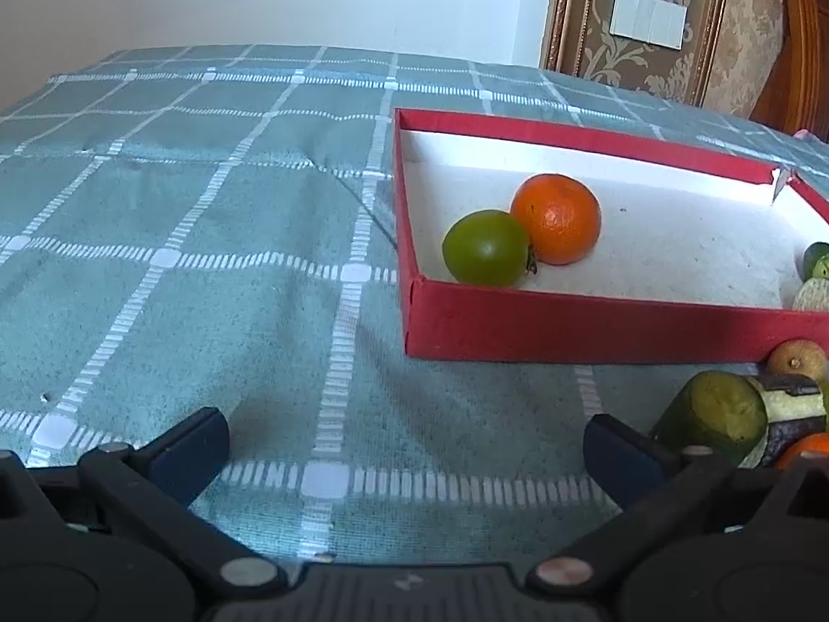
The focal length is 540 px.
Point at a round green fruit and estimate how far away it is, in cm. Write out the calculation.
Pixel: (487, 245)
Opposite edges: (442, 248), (531, 248)
Span in pixels = 531 - 442 = 89 px
Physical span: about 3.6 cm
Distance = focal length * physical span / span in pixels = 540 * 3.6 / 89 = 21.8 cm
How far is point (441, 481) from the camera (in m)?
0.148
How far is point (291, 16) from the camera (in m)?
0.768
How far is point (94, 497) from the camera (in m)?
0.079
